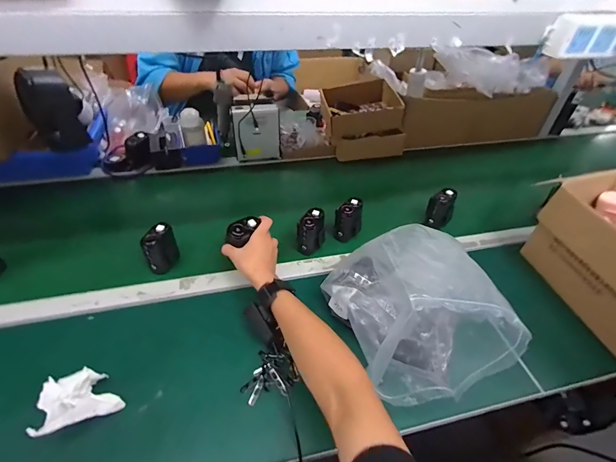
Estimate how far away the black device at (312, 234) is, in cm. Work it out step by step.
Endpoints: (310, 208), (310, 254)
Physical size ≈ 9.7 cm
Apparent size = 254 − 208 = 46 px
Focal length ≈ 330 px
Depth = focal length × physical size / apparent size = 330 × 9.7 / 46 = 69.6 cm
